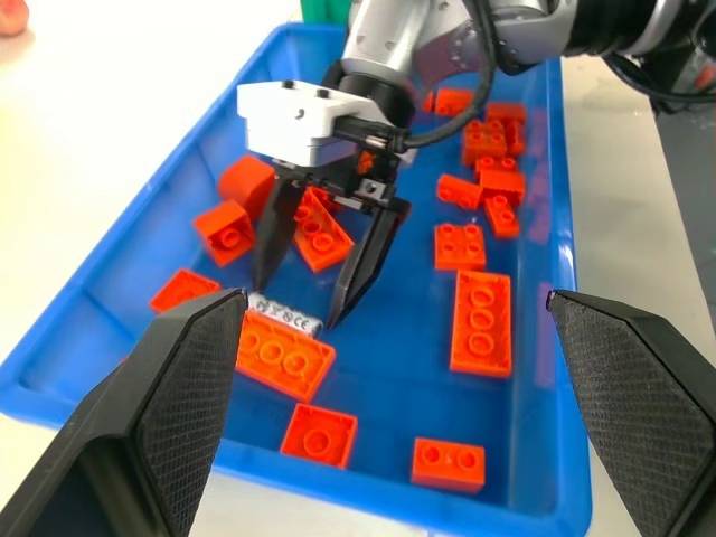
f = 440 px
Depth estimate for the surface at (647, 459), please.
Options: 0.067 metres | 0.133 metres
0.067 metres
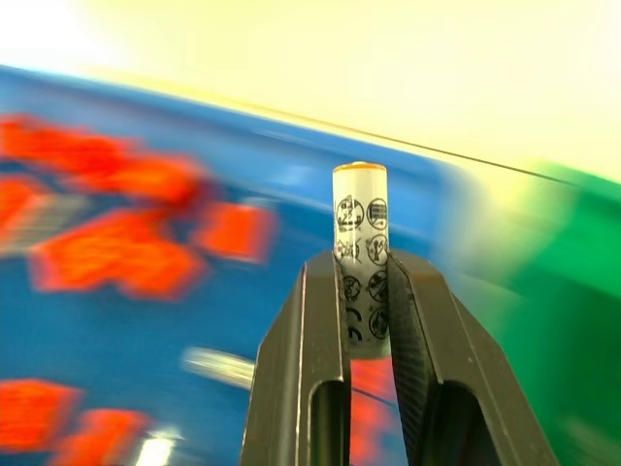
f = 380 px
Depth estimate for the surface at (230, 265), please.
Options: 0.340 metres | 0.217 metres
0.217 metres
